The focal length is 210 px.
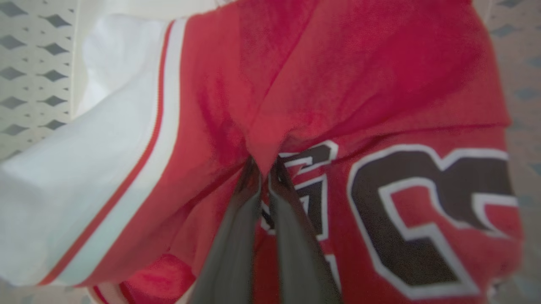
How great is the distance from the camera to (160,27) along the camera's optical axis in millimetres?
103

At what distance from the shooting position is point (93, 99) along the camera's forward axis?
0.12m

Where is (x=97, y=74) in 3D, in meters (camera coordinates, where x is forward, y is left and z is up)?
(0.112, 0.096, 0.039)

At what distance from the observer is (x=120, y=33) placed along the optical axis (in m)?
0.11

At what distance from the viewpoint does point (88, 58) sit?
0.352 feet

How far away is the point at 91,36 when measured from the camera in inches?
4.11

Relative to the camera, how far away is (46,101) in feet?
0.33

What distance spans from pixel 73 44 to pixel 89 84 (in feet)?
0.07

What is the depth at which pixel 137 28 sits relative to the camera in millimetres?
105

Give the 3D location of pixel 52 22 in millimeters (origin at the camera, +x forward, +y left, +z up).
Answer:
(91, 104, 59)

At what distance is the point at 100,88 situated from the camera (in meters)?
0.11

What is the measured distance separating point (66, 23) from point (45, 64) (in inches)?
0.90

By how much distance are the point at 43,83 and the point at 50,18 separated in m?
0.03

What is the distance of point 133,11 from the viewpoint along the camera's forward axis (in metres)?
0.10

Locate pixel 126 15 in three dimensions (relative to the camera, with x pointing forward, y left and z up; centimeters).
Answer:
(10.5, 7.6, 6.8)
